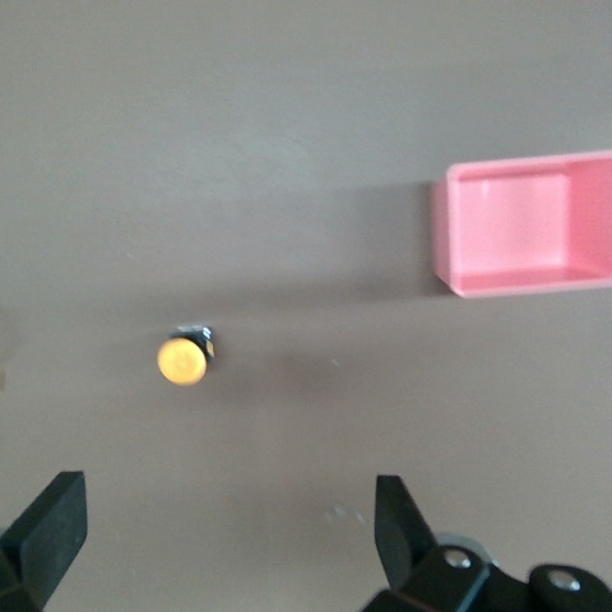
- In image coordinates, must the yellow button move up or down to reach the pink bin at <529, 223>?
- Up
- In the photo, is the pink bin at <529, 223> right or left of the yellow button?
- Right
- Compared with 20 millimeters, is the yellow button narrower?
- No
